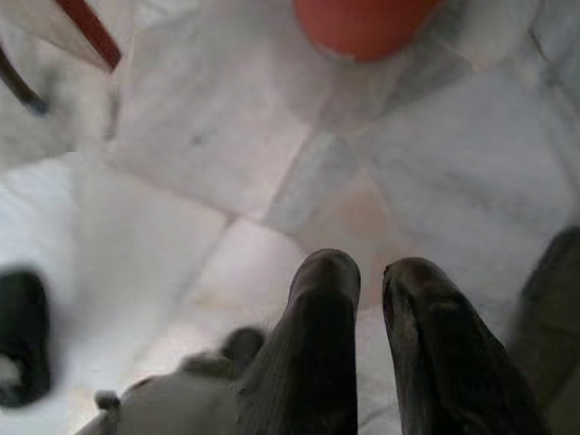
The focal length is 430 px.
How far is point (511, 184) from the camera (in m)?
0.66
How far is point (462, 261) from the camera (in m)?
0.65
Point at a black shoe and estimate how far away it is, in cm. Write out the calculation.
Location: (23, 305)
Endpoints: (24, 270), (24, 404)
Size in pixels = 404 - 270 = 134 px
Real size ~ 18.7 cm
Depth = focal length * real size / size in pixels = 430 * 18.7 / 134 = 60.0 cm
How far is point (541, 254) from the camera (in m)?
0.67
